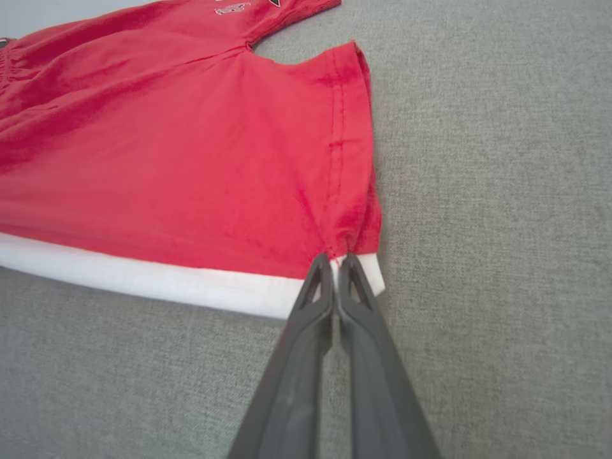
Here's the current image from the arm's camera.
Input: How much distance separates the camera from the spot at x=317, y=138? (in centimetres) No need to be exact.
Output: Somewhere near 15 centimetres.
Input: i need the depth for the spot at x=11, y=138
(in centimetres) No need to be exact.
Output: Roughly 22 centimetres from the viewpoint.
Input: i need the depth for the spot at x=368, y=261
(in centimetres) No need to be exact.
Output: It's 12 centimetres away.
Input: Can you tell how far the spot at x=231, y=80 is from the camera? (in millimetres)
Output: Maybe 195 millimetres.
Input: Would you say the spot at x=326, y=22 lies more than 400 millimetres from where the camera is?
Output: no
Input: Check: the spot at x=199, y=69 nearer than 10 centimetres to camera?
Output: no
